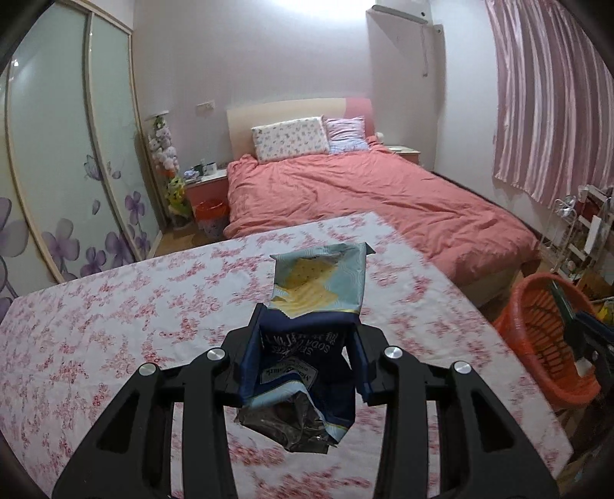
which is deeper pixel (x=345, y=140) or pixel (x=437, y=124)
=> pixel (x=437, y=124)
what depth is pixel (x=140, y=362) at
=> 219 mm
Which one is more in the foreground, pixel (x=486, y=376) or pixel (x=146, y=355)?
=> pixel (x=486, y=376)
